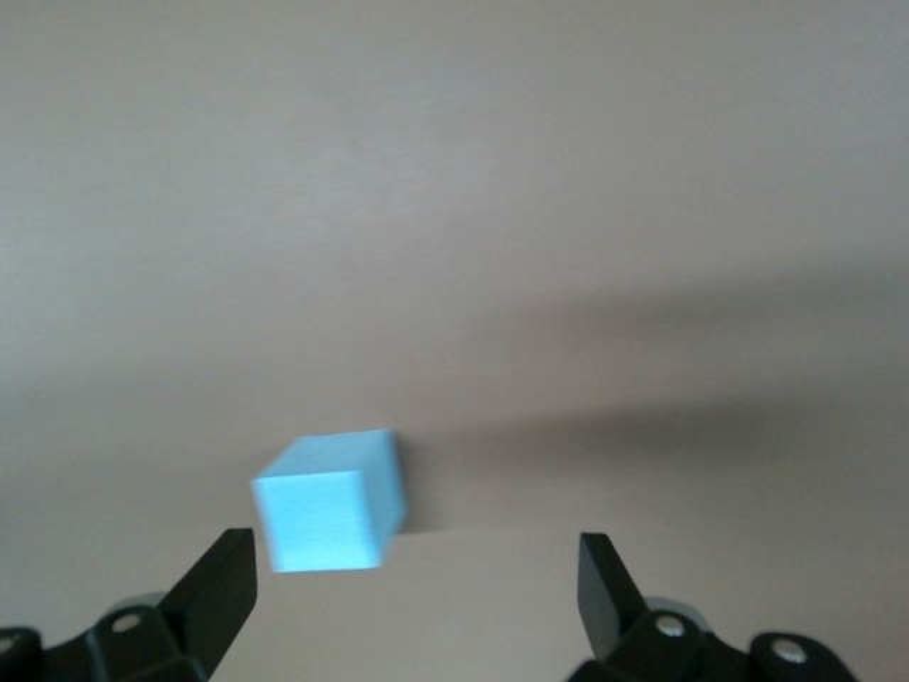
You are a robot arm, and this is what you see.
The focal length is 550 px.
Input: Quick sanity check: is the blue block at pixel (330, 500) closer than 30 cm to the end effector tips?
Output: Yep.
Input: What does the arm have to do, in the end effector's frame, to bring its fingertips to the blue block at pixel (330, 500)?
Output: 5.6 cm left, 3.8 cm down, 12.3 cm forward.
